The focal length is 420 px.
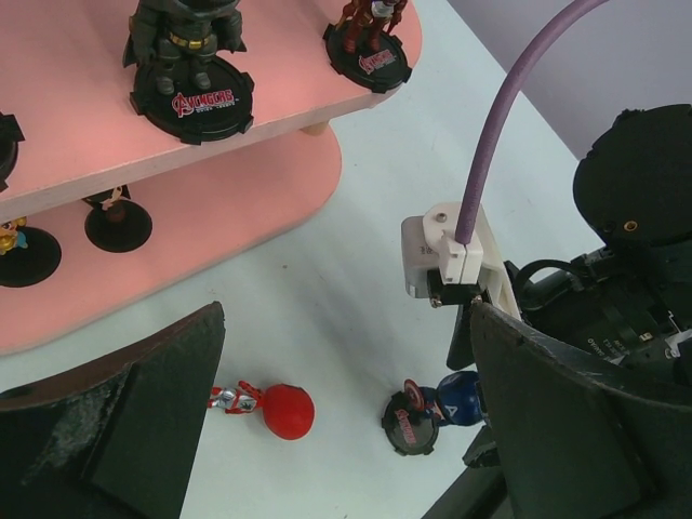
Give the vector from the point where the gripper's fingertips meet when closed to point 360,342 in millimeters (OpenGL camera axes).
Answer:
(12, -57, -250)

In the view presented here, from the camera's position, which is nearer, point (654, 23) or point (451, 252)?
point (451, 252)

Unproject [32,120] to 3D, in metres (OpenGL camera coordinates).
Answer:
(-0.130, 0.058, -0.171)

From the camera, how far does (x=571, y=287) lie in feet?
0.760

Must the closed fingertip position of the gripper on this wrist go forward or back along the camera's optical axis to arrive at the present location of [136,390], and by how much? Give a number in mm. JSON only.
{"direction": "back", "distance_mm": 61}

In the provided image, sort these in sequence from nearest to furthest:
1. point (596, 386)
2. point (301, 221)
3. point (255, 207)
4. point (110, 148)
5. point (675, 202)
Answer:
point (596, 386)
point (675, 202)
point (110, 148)
point (255, 207)
point (301, 221)

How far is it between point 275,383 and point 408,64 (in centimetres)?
26.5

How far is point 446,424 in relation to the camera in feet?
1.195

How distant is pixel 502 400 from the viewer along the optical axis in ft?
0.382

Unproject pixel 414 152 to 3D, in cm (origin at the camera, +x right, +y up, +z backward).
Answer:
(8.2, 13.9, -53.3)

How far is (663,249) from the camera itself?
163mm

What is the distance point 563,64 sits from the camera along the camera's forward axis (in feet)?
2.269

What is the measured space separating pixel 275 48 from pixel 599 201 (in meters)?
0.188

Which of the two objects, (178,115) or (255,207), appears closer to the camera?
(178,115)

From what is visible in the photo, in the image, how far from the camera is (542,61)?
2.341ft

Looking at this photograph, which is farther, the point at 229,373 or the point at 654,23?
the point at 654,23

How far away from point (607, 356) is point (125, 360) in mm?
230

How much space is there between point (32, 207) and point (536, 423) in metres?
0.194

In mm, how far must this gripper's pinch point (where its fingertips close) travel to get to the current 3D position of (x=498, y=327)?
53

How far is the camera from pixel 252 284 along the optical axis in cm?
38.2

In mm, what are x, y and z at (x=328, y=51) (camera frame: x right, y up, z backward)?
(-13, 128, -255)

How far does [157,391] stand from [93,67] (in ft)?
0.552

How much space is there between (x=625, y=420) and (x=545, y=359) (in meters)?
0.027

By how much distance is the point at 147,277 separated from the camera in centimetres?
32.5

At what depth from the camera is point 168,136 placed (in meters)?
0.192

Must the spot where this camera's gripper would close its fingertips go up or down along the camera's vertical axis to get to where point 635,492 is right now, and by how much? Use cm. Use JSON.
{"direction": "down", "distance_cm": 1.8}

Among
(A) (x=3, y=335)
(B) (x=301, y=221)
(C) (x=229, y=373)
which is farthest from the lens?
(B) (x=301, y=221)
